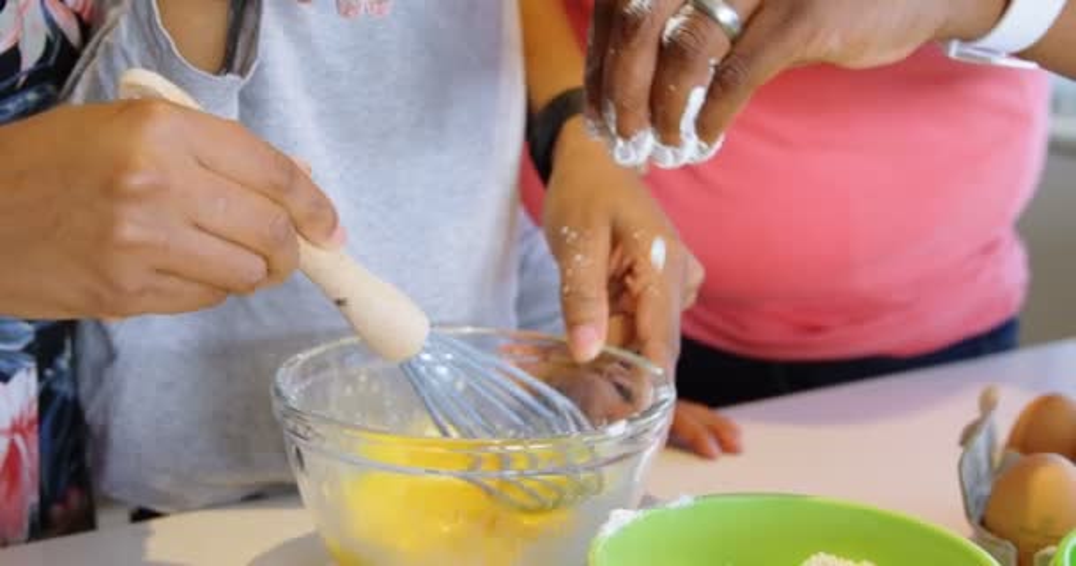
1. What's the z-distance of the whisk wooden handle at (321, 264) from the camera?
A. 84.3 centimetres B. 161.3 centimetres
A.
